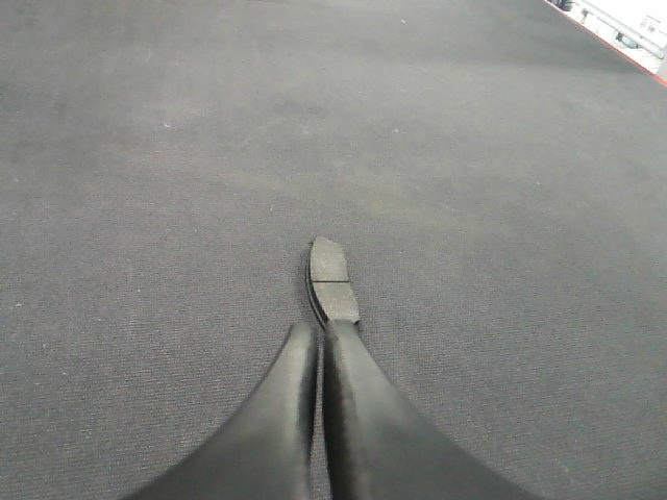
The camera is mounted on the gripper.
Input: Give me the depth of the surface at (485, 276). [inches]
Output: about 18.9 in
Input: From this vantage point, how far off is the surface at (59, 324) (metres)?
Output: about 0.366 m
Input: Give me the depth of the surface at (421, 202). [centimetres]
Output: about 55.2 cm
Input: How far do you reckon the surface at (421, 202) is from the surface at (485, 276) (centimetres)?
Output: about 11.1 cm
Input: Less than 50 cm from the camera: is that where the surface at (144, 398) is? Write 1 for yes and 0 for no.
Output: 1
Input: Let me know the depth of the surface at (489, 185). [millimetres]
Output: about 598 mm
